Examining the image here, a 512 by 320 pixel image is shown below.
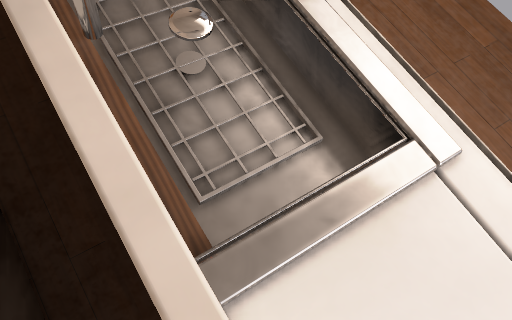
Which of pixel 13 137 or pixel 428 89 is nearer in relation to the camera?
pixel 428 89

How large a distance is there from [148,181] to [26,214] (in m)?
1.23

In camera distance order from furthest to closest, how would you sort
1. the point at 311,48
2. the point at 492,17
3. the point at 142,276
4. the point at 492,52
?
the point at 492,17
the point at 492,52
the point at 311,48
the point at 142,276

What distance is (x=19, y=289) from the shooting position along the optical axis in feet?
4.01

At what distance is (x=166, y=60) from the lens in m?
0.92

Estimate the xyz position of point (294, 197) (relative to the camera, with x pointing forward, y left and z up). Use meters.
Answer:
(0.803, -0.077, -0.075)

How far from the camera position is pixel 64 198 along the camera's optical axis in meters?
1.53

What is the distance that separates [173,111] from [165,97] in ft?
0.13

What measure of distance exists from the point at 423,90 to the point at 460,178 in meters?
0.20

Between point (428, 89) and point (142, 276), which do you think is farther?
point (428, 89)

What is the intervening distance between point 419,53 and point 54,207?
1.92 metres

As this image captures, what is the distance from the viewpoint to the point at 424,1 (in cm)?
239.5

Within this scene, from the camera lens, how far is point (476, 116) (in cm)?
202.5

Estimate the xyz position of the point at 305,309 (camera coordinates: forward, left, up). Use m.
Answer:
(0.586, -0.072, -0.217)

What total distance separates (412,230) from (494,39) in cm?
215.2

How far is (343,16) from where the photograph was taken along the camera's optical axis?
0.89 m

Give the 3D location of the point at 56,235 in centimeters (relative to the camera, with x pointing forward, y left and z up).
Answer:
(146.3, 72.3, -27.4)

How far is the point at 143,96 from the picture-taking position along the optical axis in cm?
86.4

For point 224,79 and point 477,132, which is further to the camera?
point 477,132

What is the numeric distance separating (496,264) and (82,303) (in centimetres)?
125.3

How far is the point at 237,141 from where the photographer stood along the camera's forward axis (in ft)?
2.77

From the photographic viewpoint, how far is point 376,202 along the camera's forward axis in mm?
669

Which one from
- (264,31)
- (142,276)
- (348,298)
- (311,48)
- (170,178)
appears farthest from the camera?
(264,31)
